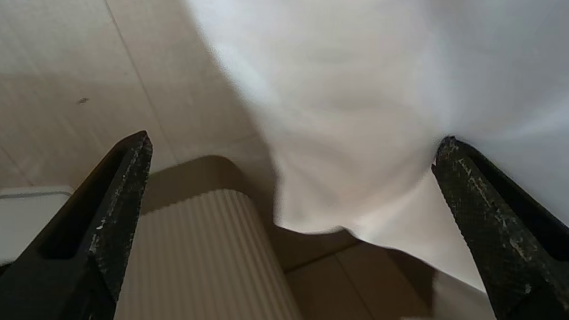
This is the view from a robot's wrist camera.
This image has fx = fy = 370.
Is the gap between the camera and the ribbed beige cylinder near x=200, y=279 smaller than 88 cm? yes
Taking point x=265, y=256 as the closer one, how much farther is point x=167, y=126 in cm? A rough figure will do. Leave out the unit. 11
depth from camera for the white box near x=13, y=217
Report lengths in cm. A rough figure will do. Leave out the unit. 47
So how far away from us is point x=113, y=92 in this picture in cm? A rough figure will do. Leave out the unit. 49
